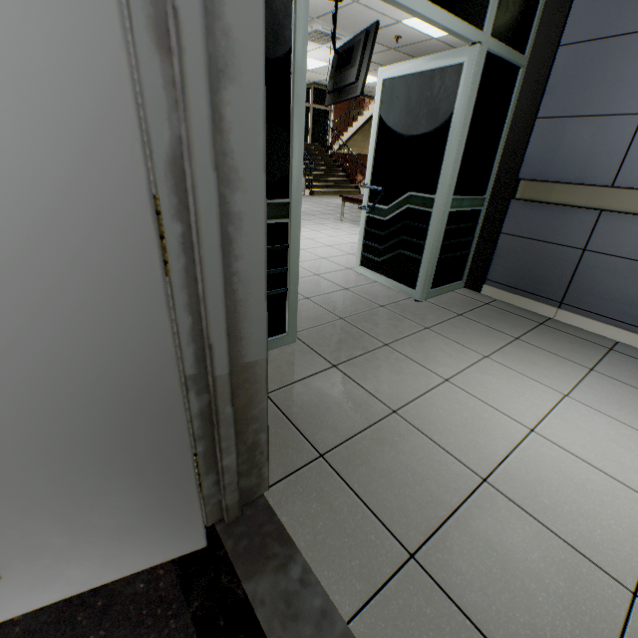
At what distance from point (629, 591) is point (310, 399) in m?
1.36

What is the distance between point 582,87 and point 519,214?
3.24 ft

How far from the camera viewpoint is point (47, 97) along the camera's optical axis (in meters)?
0.47

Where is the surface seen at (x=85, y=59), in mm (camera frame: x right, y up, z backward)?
(-345, 383, -470)

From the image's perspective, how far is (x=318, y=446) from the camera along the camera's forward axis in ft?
4.86

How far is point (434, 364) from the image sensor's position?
216cm

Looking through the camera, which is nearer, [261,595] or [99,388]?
[99,388]

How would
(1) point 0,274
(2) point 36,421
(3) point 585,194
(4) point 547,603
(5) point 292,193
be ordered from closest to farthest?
1. (1) point 0,274
2. (2) point 36,421
3. (4) point 547,603
4. (5) point 292,193
5. (3) point 585,194

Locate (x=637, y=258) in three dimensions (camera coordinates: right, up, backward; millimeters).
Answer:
(2453, 465, -2457)

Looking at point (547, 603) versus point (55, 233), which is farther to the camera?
point (547, 603)

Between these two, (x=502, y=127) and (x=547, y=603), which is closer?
(x=547, y=603)

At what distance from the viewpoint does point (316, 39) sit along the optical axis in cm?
613

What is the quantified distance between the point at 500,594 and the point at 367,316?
6.47 feet

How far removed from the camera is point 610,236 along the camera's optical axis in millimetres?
2549

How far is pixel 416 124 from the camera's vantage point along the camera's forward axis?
9.13ft

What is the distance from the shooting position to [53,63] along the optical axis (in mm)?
460

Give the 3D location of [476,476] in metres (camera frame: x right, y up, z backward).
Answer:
(0.68, -0.68, -1.39)

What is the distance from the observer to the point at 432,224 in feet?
9.27

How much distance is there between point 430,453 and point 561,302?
7.70 ft

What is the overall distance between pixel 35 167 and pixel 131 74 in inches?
8.3

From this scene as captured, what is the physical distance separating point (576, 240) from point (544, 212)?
359mm

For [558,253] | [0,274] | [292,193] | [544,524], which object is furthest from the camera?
[558,253]

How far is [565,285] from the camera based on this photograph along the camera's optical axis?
2.86m
